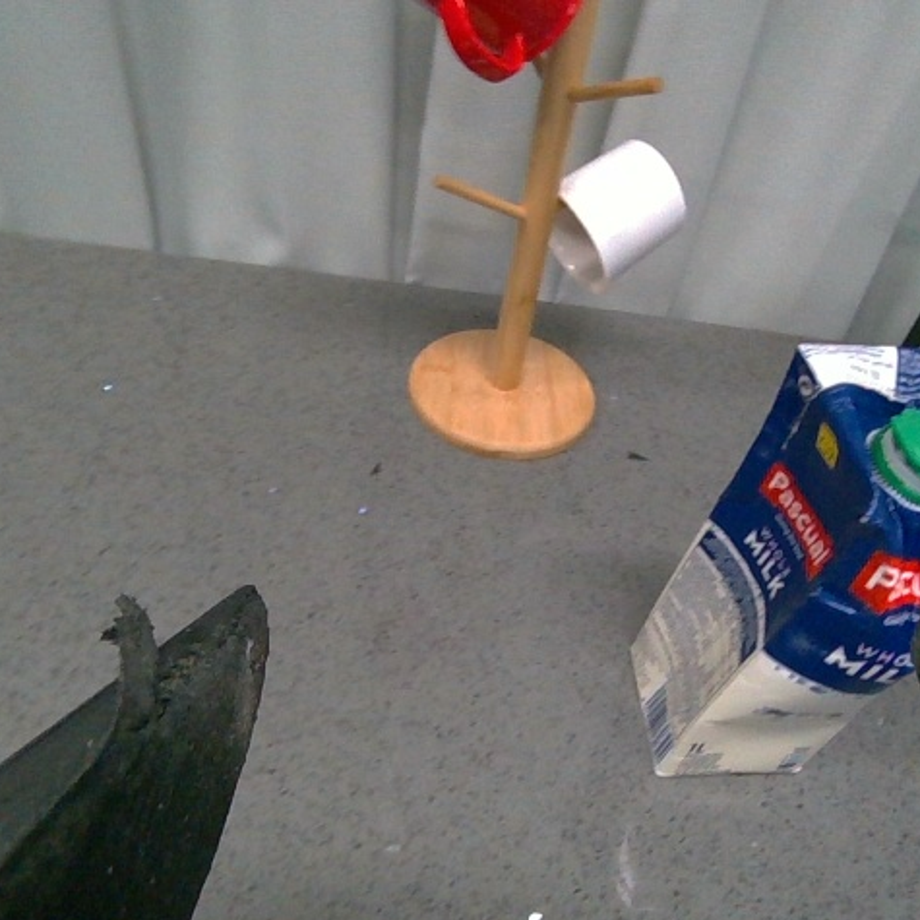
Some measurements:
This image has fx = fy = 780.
Operator: how far from the red mug at (498, 37) are the gripper tips right now
Measure in mm.
Robot: 316 mm
Operator: how far forward must the claw go to be level with the small white cup at (622, 202)
Measure in mm.
Robot: 381 mm
Operator: distance left right from fingers to the wooden mug tree at (498, 392)? Measure in mm.
Robot: Left by 18 mm
Operator: In the direction the gripper is pointing, how far off is the wooden mug tree at (498, 392)? Measure in mm.
Robot: 403 mm
Operator: How much lateral travel brings the tool tip in line with the small white cup at (622, 202)? Measure in mm.
Robot: Right by 54 mm
